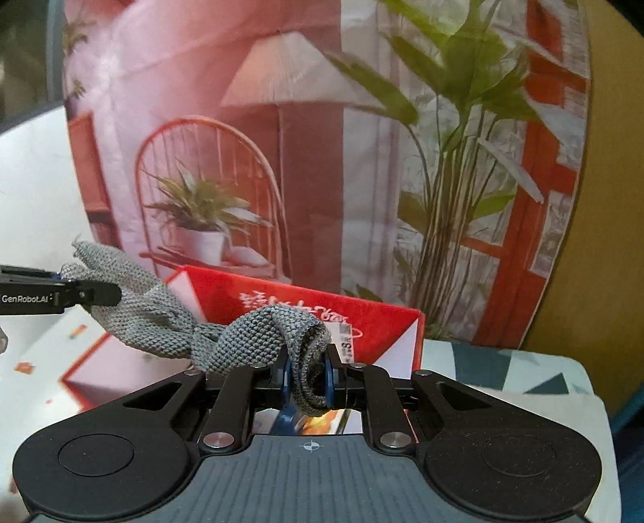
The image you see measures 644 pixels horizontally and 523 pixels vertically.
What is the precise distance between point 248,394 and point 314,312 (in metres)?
0.282

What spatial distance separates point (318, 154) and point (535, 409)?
21.30 inches

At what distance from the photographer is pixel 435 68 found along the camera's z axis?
0.341 metres

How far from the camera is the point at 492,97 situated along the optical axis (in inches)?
13.03

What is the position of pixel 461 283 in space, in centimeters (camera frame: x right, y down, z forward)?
(28.5, 0.4, 51.5)

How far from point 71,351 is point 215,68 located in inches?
23.90

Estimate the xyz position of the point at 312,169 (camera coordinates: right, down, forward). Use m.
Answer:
(0.004, -0.198, 0.511)

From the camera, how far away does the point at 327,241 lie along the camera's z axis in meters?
0.583

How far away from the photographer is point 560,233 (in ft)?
1.270

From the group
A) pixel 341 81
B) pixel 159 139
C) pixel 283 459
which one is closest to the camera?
pixel 283 459

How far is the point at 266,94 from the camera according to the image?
45.6 centimetres

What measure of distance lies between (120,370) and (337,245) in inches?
17.08

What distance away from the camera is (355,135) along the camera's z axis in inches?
17.74

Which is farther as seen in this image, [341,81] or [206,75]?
[206,75]

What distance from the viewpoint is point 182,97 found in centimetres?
50.2

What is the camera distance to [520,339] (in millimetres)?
516

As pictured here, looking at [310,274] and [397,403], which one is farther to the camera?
[310,274]

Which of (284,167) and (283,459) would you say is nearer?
(283,459)

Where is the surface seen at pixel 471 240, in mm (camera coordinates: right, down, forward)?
(281, -70, 470)

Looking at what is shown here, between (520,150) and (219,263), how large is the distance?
0.681 m

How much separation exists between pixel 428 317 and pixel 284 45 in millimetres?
583

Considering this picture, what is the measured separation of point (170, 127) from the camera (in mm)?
552

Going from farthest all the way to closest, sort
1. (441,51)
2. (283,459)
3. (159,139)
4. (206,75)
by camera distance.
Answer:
(159,139) > (206,75) > (441,51) > (283,459)
